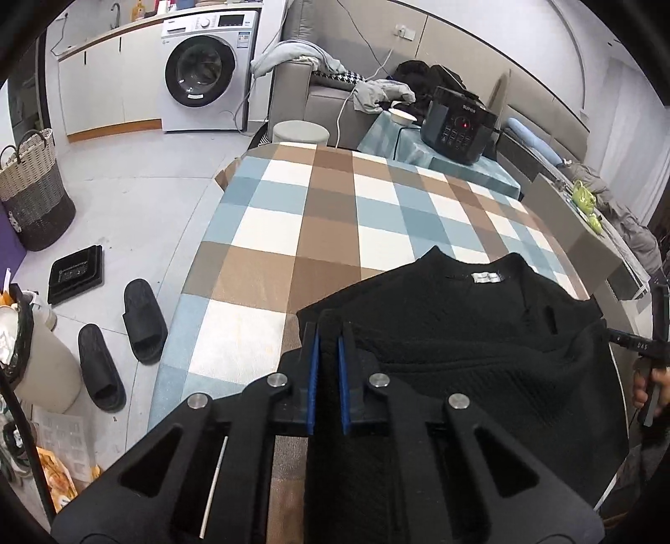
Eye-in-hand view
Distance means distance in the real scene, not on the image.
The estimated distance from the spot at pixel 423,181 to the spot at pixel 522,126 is 2655 mm.
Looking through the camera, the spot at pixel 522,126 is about 1844 mm away.
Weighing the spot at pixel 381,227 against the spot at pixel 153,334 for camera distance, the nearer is the spot at pixel 381,227.
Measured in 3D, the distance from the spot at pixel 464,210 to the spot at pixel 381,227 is 200 mm.
